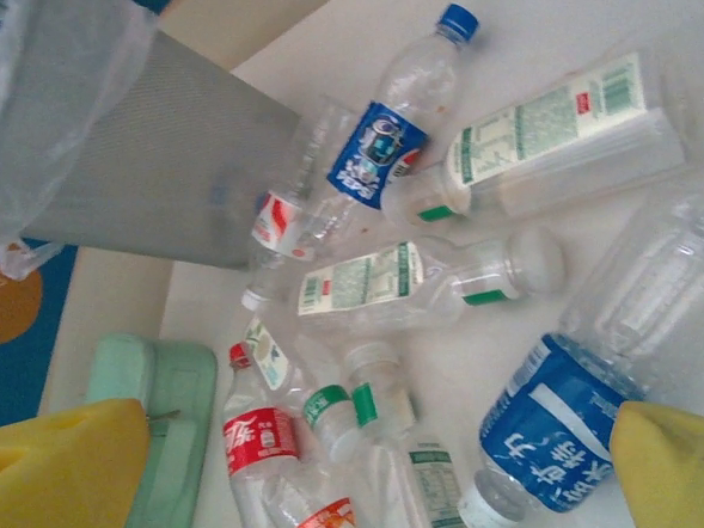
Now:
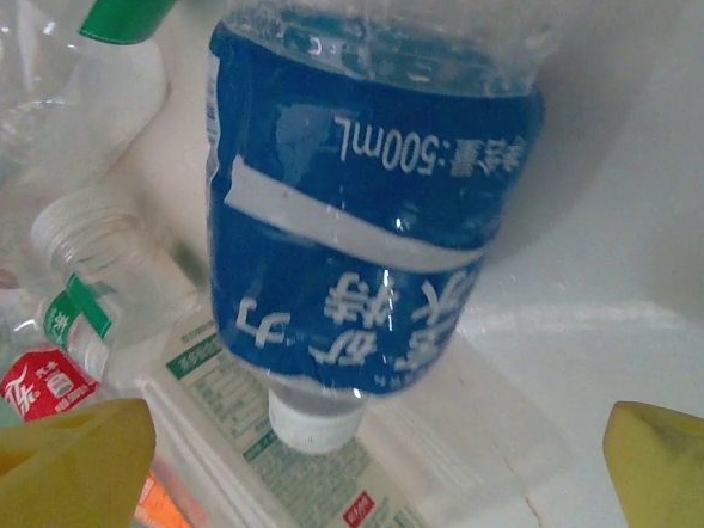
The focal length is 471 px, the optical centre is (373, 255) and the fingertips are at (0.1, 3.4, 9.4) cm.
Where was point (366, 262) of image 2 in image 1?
[579, 440]
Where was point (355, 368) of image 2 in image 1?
[546, 485]
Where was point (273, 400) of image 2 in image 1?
[473, 494]
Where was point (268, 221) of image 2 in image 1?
[547, 409]
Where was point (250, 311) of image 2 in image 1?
[518, 439]
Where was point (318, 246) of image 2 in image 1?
[563, 426]
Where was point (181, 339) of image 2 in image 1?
[417, 444]
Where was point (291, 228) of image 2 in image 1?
[555, 415]
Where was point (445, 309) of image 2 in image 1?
[594, 477]
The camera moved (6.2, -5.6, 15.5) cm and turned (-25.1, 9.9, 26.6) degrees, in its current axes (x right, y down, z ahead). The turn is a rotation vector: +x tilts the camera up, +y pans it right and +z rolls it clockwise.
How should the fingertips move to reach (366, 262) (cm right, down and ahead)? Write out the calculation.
Same point in image 1: (579, 440)
Lens distortion: small
Corrected for the turn = (579, 440) rotated by (25.1, -9.9, -26.6) degrees = (494, 144)
Parallax in x = 494 − 366 = 128 px
Pixels from centre = 494 − 373 = 121 px
Depth = (focal length × move right − pixels from centre × move ahead) / parallax = (471 × 6.2 − 121 × 15.5) / 128 = (2920.2 − 1875.5) / 128 = 1044.7 / 128 = 8.2 cm
Right of the camera = (x − centre x) × depth / focal length = (366 − 373) × 8.2 / 471 = -0.1 cm
Down from the camera = (y − centre y) × depth / focal length = (262 − 255) × 8.2 / 471 = 0.1 cm
From the fingertips = (right, down, depth) − fingertips = (-0.1, 0.1, 8.2) − (0.1, 3.4, 9.4) = (-0.2, -3.3, -1.2) cm
Between the fingers? no
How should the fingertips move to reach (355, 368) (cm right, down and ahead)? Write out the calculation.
Same point in image 1: (546, 485)
Lens distortion: small
Corrected for the turn = (546, 485) rotated by (25.1, -9.9, -26.6) degrees = (480, 194)
Parallax in y = 194 − 368 = -174 px
Pixels from centre = 194 − 255 = -61 px
Depth = (focal length × move down − pixels from centre × move ahead) / parallax = (471 × (-5.6) − (-61) × 15.5) / (-174) = (-2637.6 − (-945.5)) / (-174) = -1692.1 / (-174) = 9.7 cm
Right of the camera = (x − centre x) × depth / focal length = (355 − 373) × 9.7 / 471 = -0.4 cm
Down from the camera = (y − centre y) × depth / focal length = (368 − 255) × 9.7 / 471 = 2.3 cm
From the fingertips = (right, down, depth) − fingertips = (-0.4, 2.3, 9.7) − (0.1, 3.4, 9.4) = (-0.5, -1.1, 0.3) cm
Between the fingers? maybe
